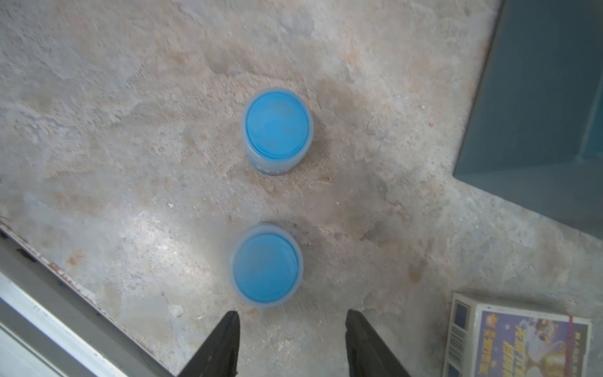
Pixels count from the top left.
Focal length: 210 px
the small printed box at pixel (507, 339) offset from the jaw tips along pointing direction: 0.018 m
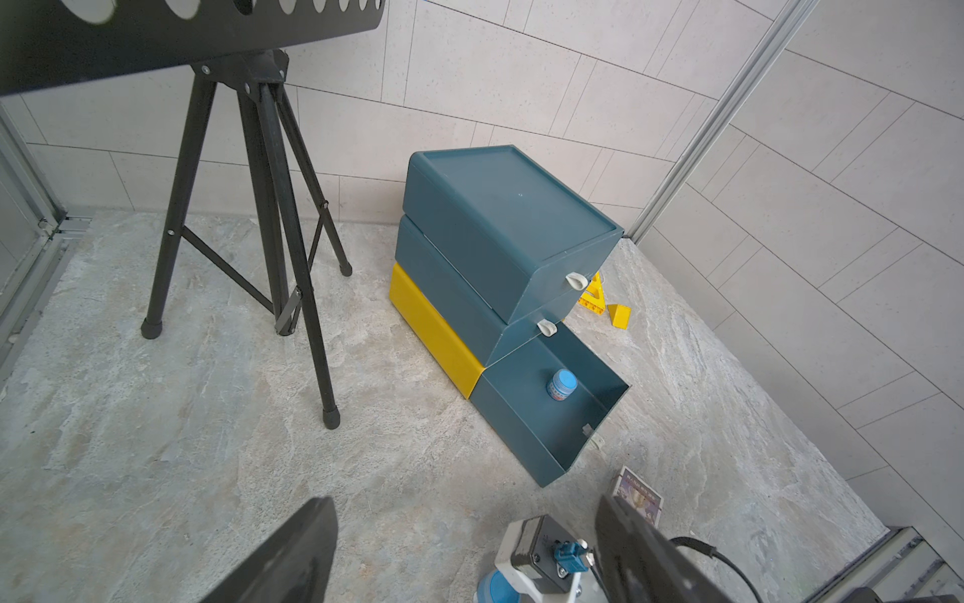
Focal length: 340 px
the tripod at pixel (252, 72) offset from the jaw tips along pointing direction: 0.201 m
